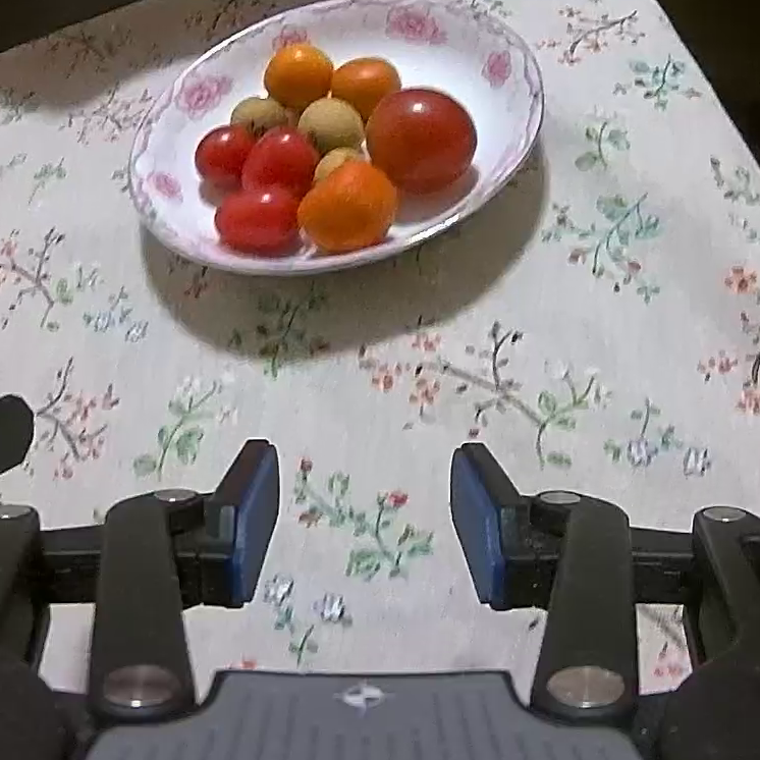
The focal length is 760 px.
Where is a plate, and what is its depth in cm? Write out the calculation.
Location: (508, 67)
Edge pixels: (130, 190), (540, 79)
Size in pixels = √((540 - 130)² + (190 - 79)²) = 425 px
True size ≈ 18.4 cm
Depth = focal length · true size / size in pixels = 760 · 18.4 / 425 = 32.9 cm
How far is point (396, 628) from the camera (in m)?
0.217
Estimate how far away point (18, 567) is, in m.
0.075
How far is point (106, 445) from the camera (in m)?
0.280
